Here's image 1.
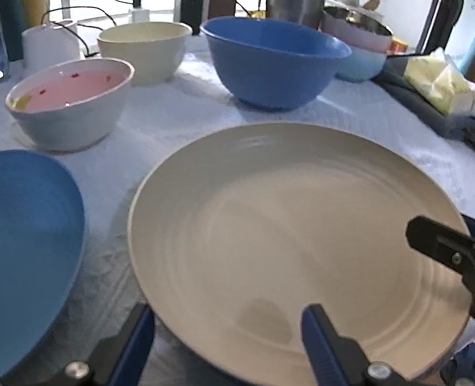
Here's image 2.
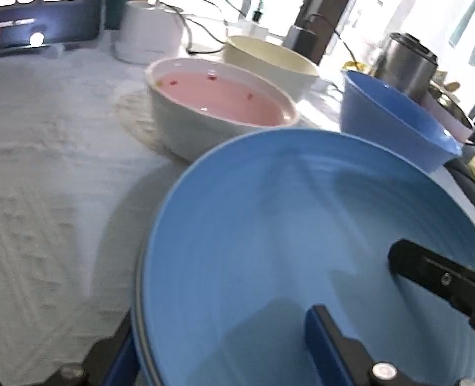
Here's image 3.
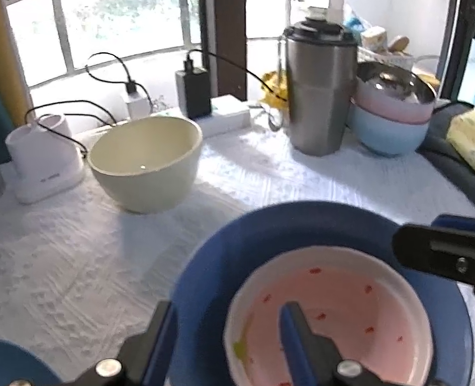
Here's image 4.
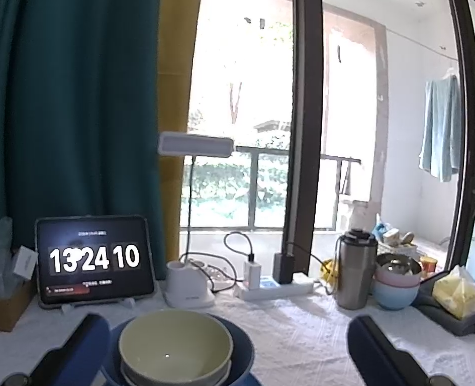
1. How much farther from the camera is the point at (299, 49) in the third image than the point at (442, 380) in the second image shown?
20.3cm
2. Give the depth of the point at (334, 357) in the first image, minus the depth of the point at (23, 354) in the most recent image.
-26.2cm
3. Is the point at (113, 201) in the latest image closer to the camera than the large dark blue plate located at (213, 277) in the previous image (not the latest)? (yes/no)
no
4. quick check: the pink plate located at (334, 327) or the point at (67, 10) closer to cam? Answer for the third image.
the pink plate located at (334, 327)
